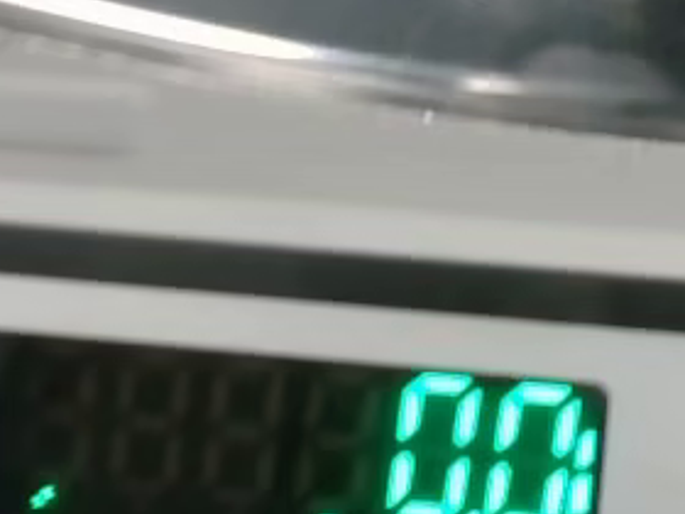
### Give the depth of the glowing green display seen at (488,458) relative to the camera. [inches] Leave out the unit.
6.8

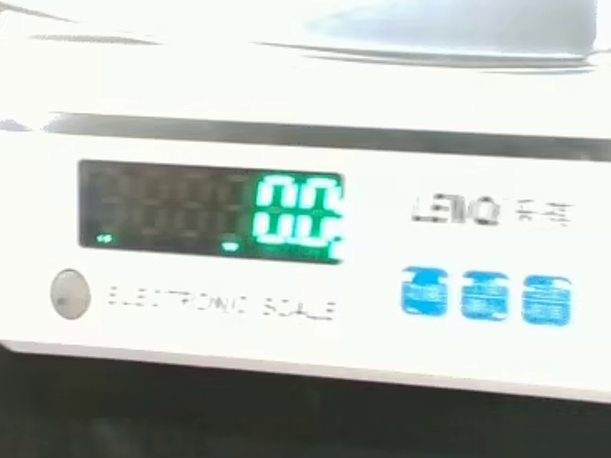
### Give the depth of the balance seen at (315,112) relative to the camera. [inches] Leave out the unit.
10.8

